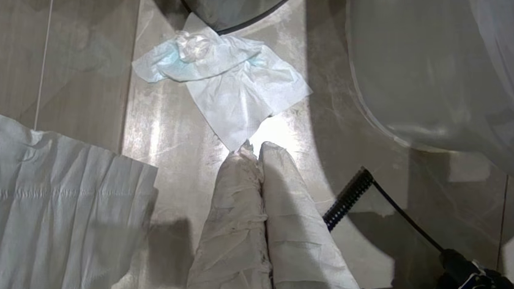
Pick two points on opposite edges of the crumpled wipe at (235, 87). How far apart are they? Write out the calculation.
Physical size ≈ 19.8 cm
Opposite edges: (172, 37), (271, 115)
Apparent size = √((271 - 172)² + (115 - 37)²) = 126 px
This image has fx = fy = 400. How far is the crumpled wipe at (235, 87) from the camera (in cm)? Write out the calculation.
Distance = focal length × physical size / apparent size = 400 × 19.8 / 126 = 62.9 cm
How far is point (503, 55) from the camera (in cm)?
26.2
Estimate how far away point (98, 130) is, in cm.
52.2
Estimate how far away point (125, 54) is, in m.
0.599
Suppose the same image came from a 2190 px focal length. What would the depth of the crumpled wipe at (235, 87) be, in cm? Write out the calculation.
Distance = focal length × physical size / apparent size = 2190 × 19.8 / 126 = 344.1 cm
